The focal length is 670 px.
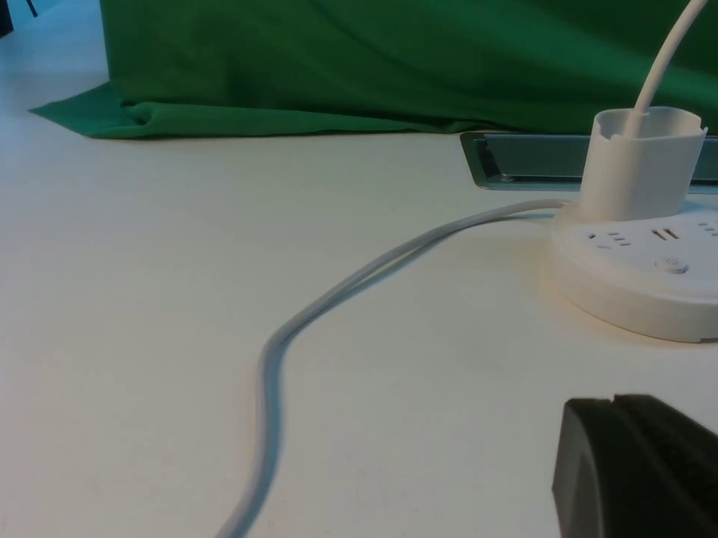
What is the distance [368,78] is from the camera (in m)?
0.60

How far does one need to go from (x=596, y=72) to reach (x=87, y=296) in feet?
1.44

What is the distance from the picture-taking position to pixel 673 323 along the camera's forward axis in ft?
1.22

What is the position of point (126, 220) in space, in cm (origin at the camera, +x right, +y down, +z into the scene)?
(-16.6, -3.5, 48.3)

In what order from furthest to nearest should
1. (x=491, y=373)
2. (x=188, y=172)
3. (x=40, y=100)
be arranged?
(x=40, y=100), (x=188, y=172), (x=491, y=373)

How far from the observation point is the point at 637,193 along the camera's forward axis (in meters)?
0.41

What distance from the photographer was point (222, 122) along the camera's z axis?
607mm

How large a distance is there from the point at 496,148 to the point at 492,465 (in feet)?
1.15

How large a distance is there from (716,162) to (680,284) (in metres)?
0.26

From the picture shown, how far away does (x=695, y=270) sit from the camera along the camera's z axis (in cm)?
37.7

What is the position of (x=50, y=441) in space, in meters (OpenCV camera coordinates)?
(-0.141, 0.079, 0.308)

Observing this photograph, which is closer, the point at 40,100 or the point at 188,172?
the point at 188,172

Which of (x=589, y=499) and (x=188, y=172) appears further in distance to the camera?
(x=188, y=172)

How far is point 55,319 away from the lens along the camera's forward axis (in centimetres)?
38.4

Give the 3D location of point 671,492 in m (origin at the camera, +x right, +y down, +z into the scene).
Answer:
(0.041, 0.030, 0.090)

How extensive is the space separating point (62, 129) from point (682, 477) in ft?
2.08

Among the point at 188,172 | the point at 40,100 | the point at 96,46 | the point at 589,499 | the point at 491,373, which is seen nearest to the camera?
the point at 589,499

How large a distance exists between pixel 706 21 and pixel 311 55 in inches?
12.69

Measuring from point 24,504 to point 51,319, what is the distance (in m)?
0.13

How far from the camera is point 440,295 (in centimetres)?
41.2

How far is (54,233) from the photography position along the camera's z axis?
46.4cm

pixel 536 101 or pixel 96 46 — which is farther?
pixel 96 46

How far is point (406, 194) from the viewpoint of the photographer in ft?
1.73
